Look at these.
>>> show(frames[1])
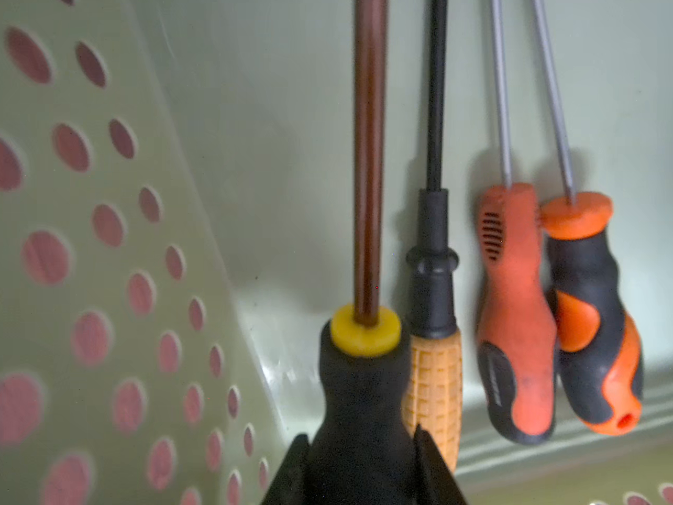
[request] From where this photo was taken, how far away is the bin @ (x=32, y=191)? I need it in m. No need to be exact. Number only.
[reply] 0.06
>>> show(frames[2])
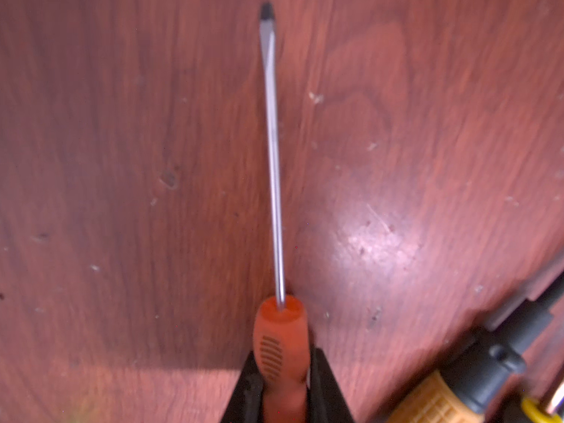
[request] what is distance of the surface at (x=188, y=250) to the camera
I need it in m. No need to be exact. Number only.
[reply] 0.08
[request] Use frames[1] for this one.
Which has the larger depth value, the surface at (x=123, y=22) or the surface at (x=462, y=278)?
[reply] surface at (x=462, y=278)
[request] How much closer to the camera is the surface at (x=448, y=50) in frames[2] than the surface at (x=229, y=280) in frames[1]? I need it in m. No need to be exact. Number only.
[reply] 0.06
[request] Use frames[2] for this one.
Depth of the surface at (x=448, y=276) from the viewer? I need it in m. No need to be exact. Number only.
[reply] 0.08
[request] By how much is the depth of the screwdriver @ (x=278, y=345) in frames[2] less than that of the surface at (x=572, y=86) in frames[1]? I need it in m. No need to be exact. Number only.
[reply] 0.03
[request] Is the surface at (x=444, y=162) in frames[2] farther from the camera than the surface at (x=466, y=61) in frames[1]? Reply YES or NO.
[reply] NO
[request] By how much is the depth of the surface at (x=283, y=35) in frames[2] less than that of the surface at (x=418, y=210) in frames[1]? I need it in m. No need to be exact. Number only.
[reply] 0.05
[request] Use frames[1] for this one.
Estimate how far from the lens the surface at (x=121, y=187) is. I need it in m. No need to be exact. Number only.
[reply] 0.08
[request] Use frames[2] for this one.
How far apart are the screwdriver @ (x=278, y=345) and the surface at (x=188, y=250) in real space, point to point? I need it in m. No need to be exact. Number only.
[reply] 0.04
